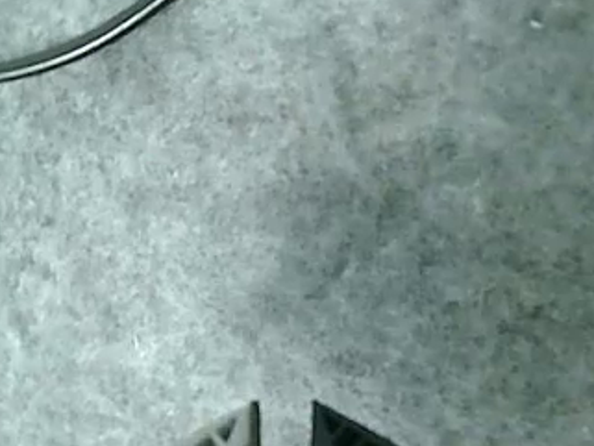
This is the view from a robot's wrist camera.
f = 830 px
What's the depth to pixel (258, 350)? 6.0 in.
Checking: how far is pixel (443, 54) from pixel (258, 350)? 2.4 in.
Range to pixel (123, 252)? 6.4 in.
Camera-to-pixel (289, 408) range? 5.9 in.
